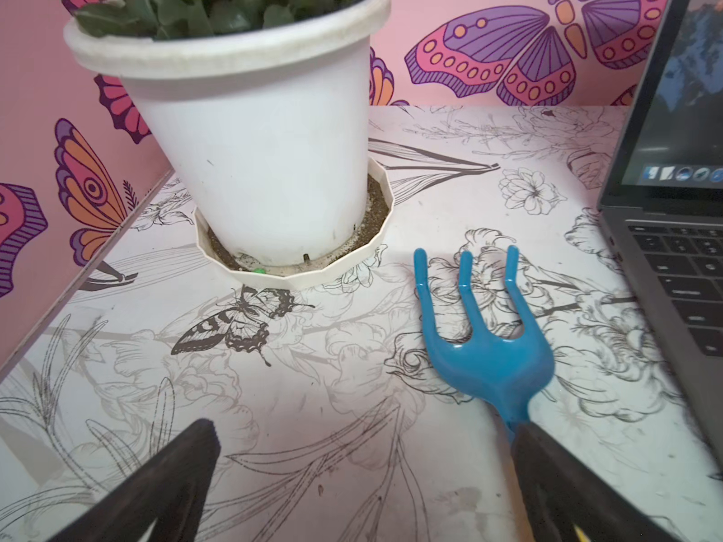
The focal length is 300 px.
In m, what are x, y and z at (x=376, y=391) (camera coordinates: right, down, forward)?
(0.008, 0.065, 0.176)

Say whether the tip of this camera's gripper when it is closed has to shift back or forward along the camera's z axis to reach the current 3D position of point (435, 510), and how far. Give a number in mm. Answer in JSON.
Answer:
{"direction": "forward", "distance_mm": 45}

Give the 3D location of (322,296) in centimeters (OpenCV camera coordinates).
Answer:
(-2.8, 1.7, 21.9)

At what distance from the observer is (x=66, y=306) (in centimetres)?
22.7

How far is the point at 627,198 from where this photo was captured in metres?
0.239

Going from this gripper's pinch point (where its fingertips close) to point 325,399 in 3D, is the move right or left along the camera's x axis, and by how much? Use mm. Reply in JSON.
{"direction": "left", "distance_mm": 23}

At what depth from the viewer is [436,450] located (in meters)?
0.156

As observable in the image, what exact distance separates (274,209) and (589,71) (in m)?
0.433

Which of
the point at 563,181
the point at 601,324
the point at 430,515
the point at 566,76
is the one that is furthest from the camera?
the point at 566,76

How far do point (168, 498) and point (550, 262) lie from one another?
24.8 centimetres

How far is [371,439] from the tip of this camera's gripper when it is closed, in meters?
0.074

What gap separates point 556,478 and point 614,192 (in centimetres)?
24.8

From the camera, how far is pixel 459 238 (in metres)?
0.246

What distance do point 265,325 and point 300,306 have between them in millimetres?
26

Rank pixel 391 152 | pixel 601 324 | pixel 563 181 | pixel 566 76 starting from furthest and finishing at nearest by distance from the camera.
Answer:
pixel 566 76, pixel 391 152, pixel 563 181, pixel 601 324

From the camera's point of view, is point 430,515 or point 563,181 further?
point 563,181

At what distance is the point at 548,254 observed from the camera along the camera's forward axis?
0.231 m

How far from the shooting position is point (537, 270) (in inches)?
8.74

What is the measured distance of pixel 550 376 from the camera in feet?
0.535

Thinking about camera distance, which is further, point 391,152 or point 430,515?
point 391,152

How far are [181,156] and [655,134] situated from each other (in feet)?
1.046

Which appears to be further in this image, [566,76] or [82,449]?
[566,76]

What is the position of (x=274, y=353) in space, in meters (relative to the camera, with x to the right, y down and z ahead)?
(-0.055, 0.049, 0.194)

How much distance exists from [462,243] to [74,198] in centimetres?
36.3

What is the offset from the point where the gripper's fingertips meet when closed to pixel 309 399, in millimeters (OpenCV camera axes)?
(-31, 20, 80)

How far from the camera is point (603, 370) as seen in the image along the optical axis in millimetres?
175

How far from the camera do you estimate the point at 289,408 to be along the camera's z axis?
17.3 cm
